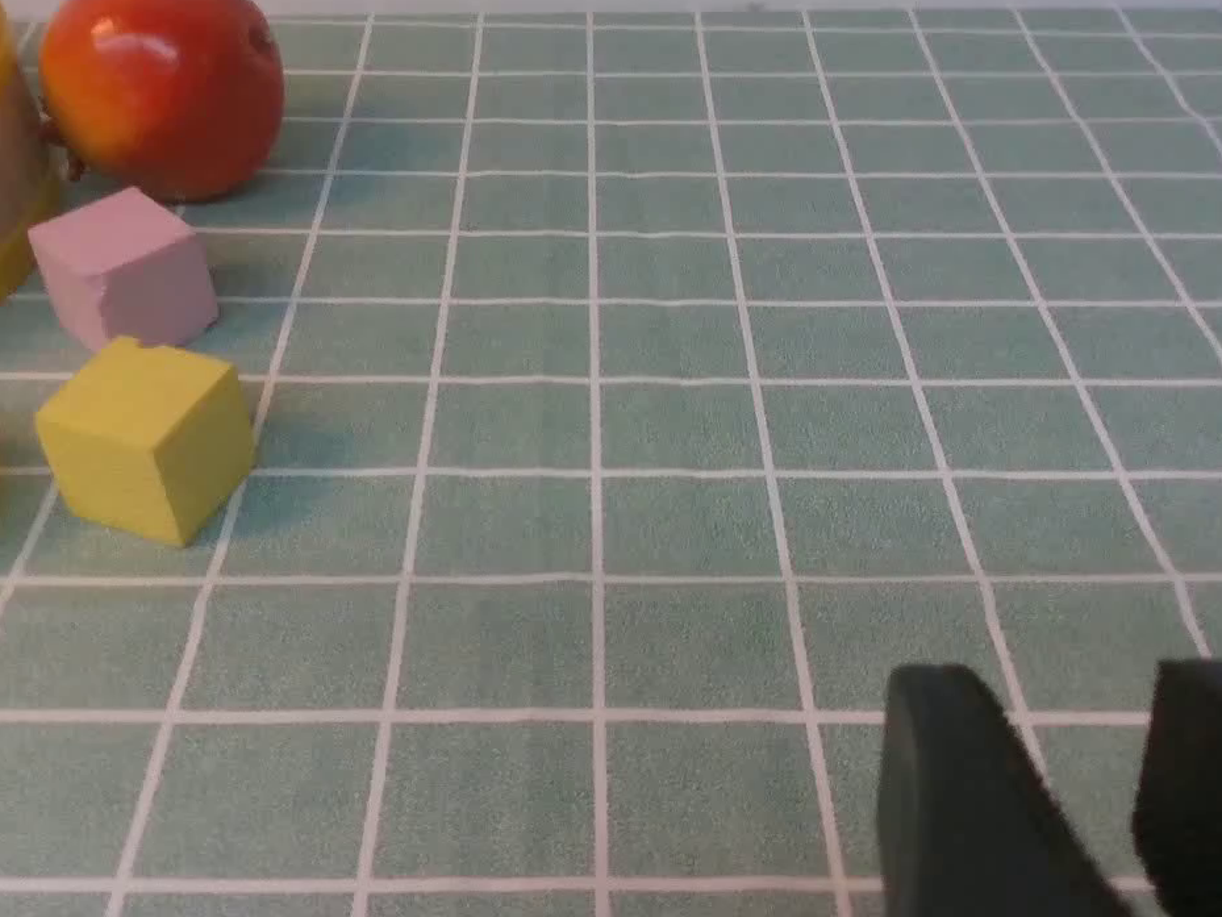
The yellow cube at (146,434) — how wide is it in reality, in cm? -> 5 cm.
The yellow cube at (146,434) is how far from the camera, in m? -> 0.29 m.
